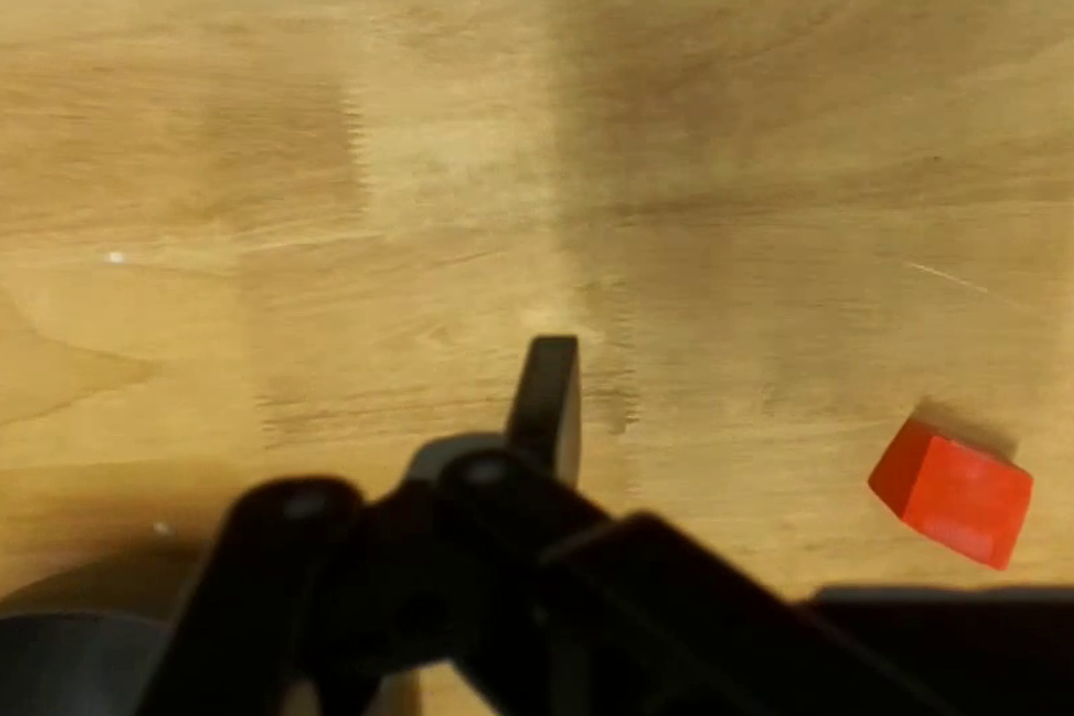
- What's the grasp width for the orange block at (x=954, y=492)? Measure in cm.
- 3.3 cm.
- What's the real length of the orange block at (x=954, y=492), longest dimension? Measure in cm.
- 5.1 cm.
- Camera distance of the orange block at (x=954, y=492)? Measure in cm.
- 32.2 cm.
